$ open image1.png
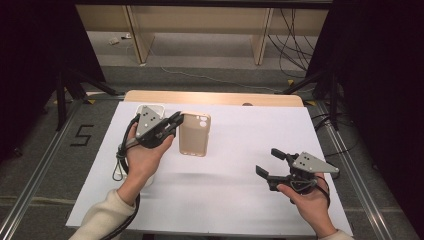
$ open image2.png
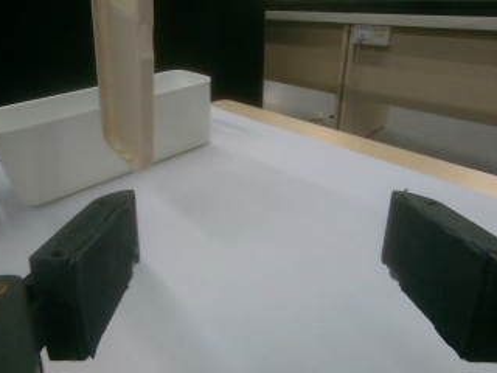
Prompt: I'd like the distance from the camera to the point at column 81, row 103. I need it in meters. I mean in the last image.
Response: 0.433

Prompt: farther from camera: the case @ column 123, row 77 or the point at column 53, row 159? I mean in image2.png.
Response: point at column 53, row 159

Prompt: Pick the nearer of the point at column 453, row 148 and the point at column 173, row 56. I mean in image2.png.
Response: point at column 173, row 56

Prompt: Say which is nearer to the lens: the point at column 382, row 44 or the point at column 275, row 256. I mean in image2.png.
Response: point at column 275, row 256

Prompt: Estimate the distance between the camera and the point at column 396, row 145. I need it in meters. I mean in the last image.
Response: 2.084

